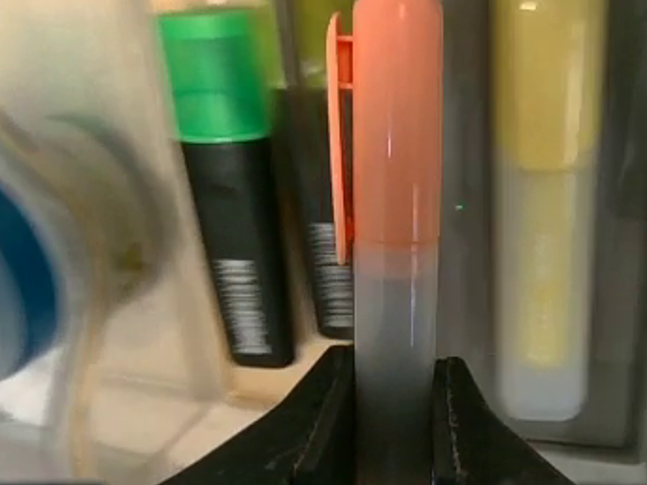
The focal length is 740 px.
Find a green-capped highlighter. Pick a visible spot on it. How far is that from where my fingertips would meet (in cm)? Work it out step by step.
Where the fingertips would meet: pixel (398, 371), depth ≈ 14.9 cm
Green-capped highlighter: pixel (212, 53), depth ≈ 18.7 cm
Ahead = object depth − fingertip depth = 18.7 − 14.9 = 3.8 cm
Right of the fingertips ≈ -4.9 cm
Down from the fingertips ≈ -7.6 cm
Total distance = √(ahead² + right² + down²) = √(3.8² + (-4.9)² + (-7.6)²) = 9.8 cm
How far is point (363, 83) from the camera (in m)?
0.113
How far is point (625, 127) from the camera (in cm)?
18.0
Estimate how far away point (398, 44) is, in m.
0.109
